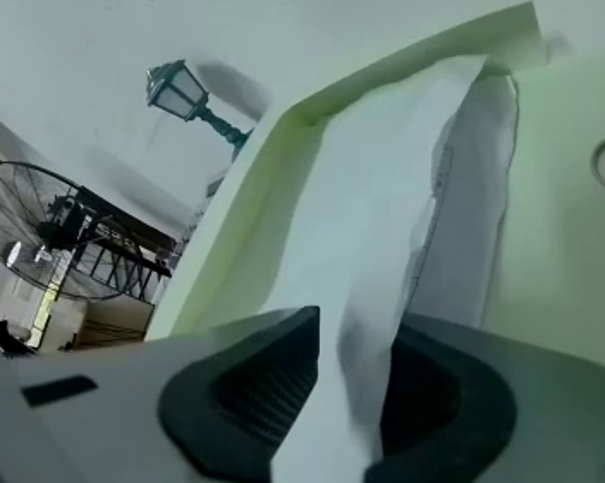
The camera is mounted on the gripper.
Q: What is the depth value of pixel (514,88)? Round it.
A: 4 in
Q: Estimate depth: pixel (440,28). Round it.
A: 4 in
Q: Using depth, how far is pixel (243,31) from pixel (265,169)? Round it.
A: 8 in
